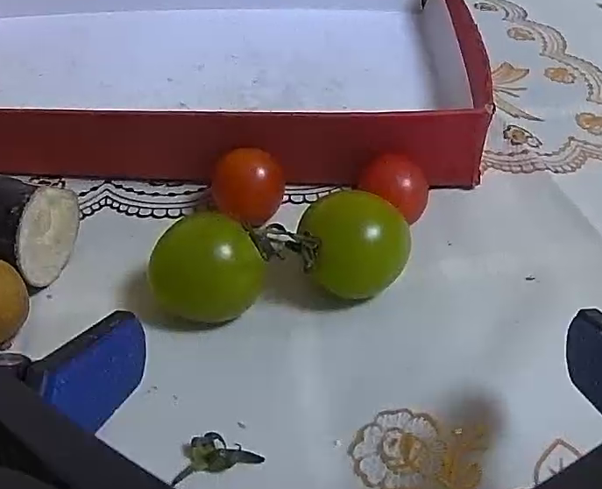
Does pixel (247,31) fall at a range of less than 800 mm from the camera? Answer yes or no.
Yes.
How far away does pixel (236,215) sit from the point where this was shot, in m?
The z-distance from the camera to pixel (236,215) is 0.230 m.
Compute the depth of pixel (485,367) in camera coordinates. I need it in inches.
Pixel (485,367) lies at roughly 7.3 in from the camera.
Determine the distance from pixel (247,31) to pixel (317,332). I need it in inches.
Pixel (317,332) lies at a distance from pixel (247,31) of about 8.9 in.
